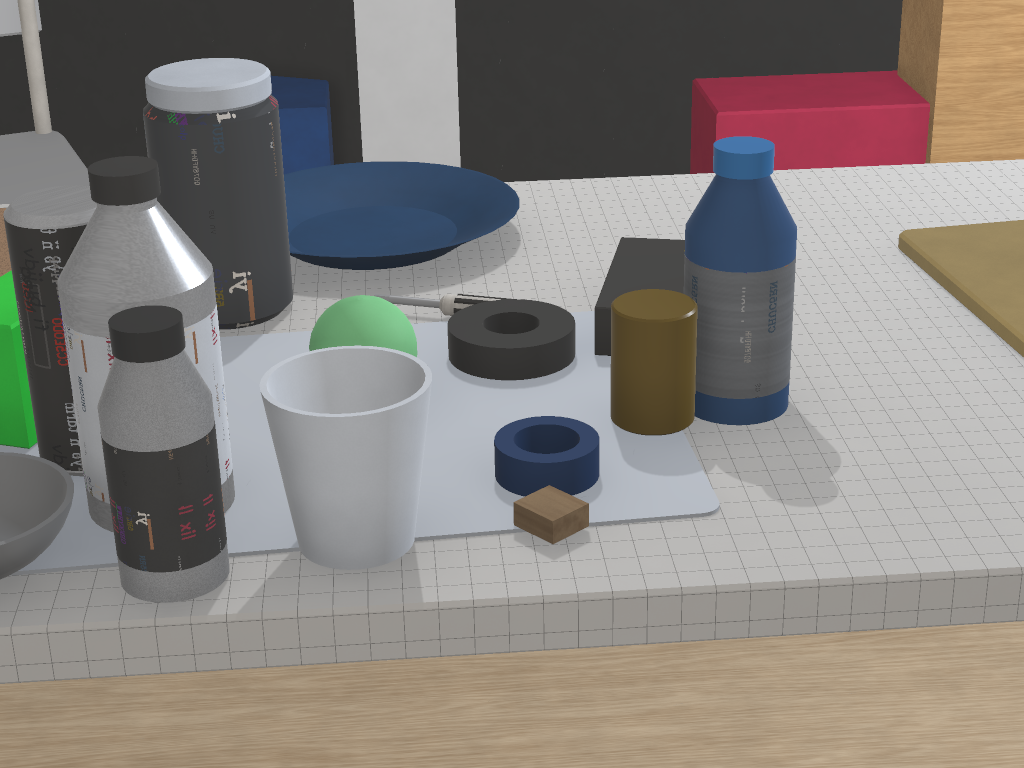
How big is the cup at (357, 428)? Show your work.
Physical size ≈ 10.0 cm
Opposite edges: (337, 347), (390, 561)
Apparent size = √((390 - 337)² + (561 - 347)²) = 220 px
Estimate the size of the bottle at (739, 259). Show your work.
Physical size ≈ 14.6 cm
Opposite edges: (734, 424), (744, 136)
Apparent size = √((744 - 734)² + (424 - 136)²) = 288 px
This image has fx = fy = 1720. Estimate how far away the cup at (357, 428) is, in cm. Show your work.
Distance = focal length × physical size / apparent size = 1720 × 10.0 / 220 = 78.2 cm
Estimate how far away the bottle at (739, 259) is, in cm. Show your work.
Distance = focal length × physical size / apparent size = 1720 × 14.6 / 288 = 87.2 cm
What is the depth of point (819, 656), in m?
2.301
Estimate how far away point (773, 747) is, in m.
2.122
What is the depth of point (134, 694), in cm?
225.3
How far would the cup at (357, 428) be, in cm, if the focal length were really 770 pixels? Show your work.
Distance = focal length × physical size / apparent size = 770 × 10.0 / 220 = 35.0 cm
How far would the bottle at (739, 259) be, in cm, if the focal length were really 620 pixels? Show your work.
Distance = focal length × physical size / apparent size = 620 × 14.6 / 288 = 31.4 cm
